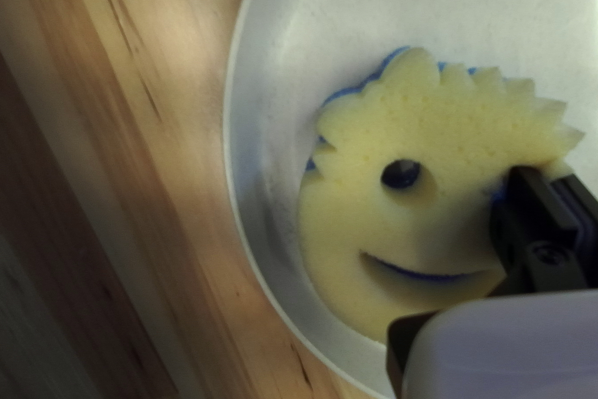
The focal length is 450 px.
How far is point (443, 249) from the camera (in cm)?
15.7
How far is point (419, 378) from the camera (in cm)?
7.0
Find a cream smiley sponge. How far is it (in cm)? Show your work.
Location: (426, 133)
Edges: (336, 315), (489, 68)
Size in pixels = sqrt((489 - 336)^2 + (315 - 68)^2) = 291 px
Actual size: about 9.9 cm
Depth = focal length * actual size / size in pixels = 450 * 9.9 / 291 = 15.3 cm
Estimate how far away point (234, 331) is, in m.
0.21
